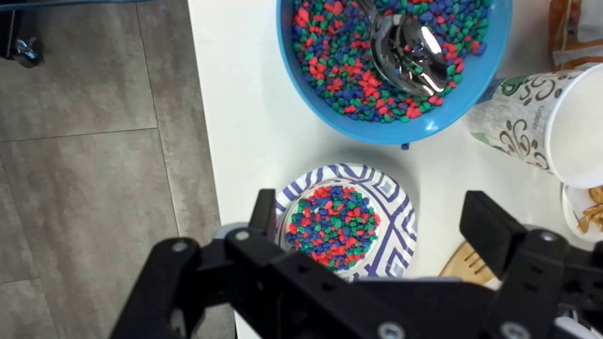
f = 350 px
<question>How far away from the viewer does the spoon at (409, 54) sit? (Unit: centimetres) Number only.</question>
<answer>27.9</answer>
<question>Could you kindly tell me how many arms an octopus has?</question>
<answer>Eight arms.</answer>
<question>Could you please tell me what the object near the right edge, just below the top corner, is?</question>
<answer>It is a white paper cup with a brown swirly pattern, lying on its side.</answer>
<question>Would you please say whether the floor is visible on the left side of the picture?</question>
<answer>Yes, a grey tiled floor can be seen on the left.</answer>
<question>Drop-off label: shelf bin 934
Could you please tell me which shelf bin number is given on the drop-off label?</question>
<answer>The label gives shelf bin 934.</answer>
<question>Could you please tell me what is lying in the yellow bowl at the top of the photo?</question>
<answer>The bowl is actually blue.</answer>
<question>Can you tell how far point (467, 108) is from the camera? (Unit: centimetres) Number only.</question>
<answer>27.0</answer>
